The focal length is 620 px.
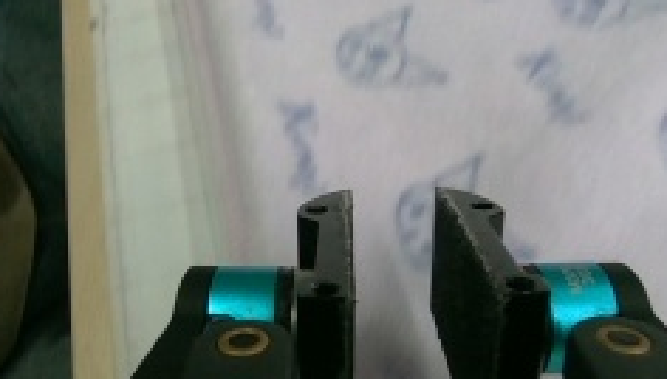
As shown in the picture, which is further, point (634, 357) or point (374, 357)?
point (374, 357)

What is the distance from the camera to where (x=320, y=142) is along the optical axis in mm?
161

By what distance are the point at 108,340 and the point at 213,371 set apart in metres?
0.083

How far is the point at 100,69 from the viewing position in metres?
0.187

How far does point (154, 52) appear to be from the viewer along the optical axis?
189 mm

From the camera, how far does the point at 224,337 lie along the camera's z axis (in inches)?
2.70

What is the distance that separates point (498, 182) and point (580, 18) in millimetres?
65

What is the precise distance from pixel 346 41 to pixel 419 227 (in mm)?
72

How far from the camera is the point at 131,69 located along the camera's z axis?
186mm

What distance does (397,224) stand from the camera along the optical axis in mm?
140

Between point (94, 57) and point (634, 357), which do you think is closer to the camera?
point (634, 357)

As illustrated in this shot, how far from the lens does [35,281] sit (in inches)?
10.63

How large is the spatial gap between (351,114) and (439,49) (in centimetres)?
3.4

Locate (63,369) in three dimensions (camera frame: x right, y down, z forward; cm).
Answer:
(-11.1, 7.4, 24.7)

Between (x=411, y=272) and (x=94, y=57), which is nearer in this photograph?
(x=411, y=272)

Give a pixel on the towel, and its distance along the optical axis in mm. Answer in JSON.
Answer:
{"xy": [609, 52], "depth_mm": 171}

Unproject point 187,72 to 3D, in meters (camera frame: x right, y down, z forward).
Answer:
(-0.043, -0.034, 0.182)

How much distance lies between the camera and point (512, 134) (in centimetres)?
15.7
